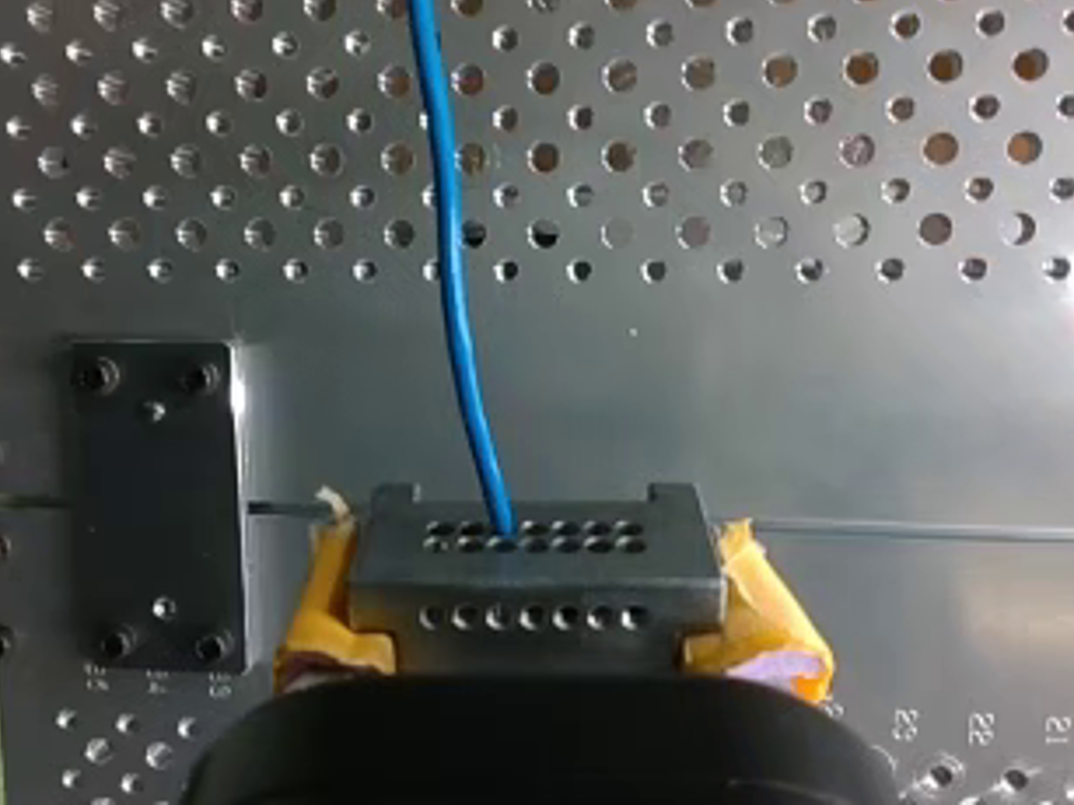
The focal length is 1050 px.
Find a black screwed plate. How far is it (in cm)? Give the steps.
Position in the image: (155, 498)
Edge pixels: (144, 345), (161, 670)
Size in the image = √((161 - 144)² + (670 - 345)²) = 325 px
True size ≈ 9.8 cm
Depth = focal length · true size / size in the image = 1050 · 9.8 / 325 = 31.7 cm
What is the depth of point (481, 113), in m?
0.28
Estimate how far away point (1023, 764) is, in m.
0.29
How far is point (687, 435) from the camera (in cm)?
28.7
